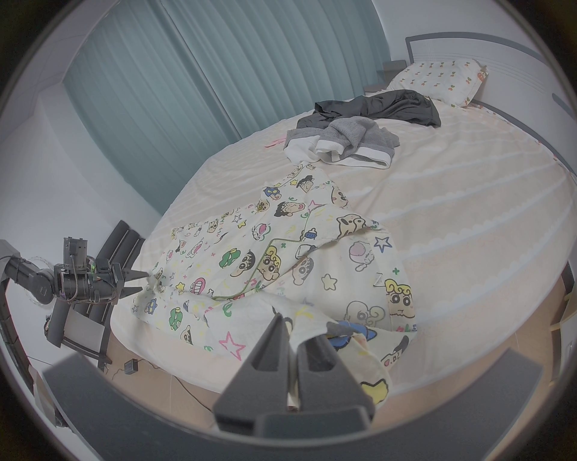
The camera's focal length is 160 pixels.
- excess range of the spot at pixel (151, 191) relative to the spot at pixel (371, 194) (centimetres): 140.3
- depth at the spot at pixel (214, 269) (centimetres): 28.7
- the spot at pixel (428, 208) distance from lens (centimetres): 19.2
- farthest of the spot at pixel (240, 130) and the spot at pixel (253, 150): spot at pixel (240, 130)
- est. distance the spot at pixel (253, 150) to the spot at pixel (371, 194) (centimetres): 68.9
